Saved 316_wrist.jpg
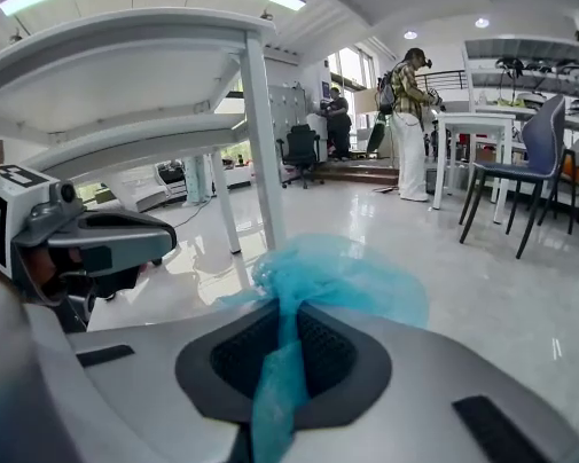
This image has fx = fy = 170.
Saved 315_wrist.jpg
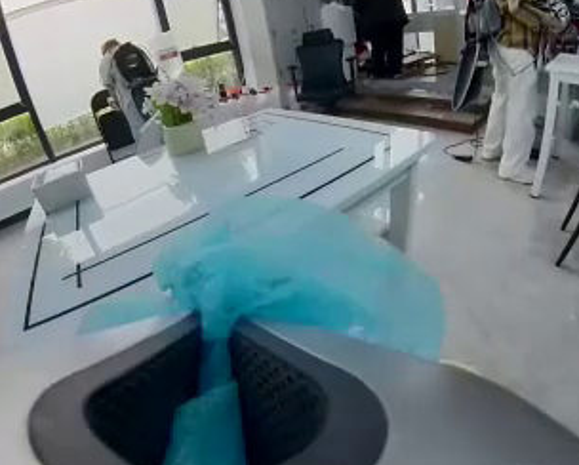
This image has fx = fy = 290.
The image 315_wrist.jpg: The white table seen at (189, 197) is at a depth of fifty centimetres.
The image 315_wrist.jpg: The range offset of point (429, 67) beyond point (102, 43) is one hundred seventy-four centimetres.
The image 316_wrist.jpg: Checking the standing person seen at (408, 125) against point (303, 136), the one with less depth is the standing person seen at (408, 125).
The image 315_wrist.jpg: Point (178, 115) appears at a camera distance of sixty-four centimetres.
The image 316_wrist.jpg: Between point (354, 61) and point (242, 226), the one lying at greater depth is point (354, 61).
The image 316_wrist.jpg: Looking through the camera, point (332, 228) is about one hundred twelve centimetres away.
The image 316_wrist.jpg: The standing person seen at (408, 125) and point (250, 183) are two hundred eighty-five centimetres apart.
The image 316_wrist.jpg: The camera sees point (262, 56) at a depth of twenty-six centimetres.
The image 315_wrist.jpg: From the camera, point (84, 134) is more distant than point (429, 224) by eighty-nine centimetres.
